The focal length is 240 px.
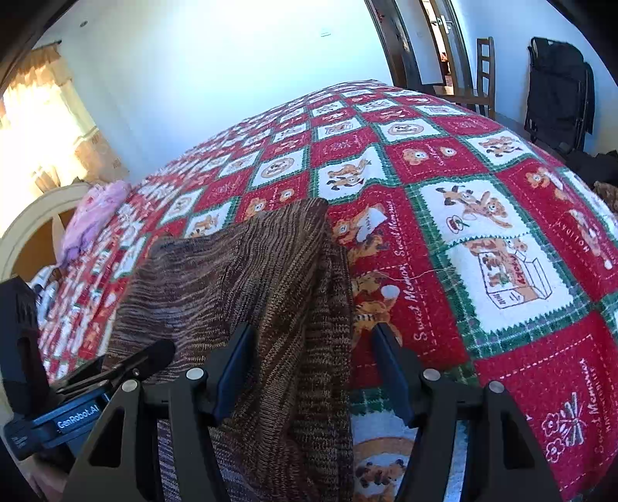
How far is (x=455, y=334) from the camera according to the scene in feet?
0.31

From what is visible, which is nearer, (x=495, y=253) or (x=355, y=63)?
(x=495, y=253)

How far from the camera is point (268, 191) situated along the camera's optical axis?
277 millimetres

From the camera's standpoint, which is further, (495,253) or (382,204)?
(382,204)

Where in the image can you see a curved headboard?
[31, 216]

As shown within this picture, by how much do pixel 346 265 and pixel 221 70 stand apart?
6.845 feet

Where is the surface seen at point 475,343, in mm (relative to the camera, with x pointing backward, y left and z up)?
(-88, -76, -39)

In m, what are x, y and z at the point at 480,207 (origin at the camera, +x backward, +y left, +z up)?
(-0.136, -0.120, 0.038)

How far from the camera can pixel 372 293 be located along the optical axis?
0.13 metres

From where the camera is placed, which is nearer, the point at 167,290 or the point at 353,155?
the point at 167,290

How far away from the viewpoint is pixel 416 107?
327 mm

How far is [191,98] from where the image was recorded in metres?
1.45

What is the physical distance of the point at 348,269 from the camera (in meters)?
0.15

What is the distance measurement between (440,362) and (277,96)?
202.1 centimetres

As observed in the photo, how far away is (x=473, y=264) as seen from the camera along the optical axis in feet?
0.37

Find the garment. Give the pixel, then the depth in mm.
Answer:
(251, 278), 133 mm

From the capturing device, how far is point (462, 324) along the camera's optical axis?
3.80 inches

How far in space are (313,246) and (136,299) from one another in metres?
0.15

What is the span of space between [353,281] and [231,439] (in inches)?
4.34
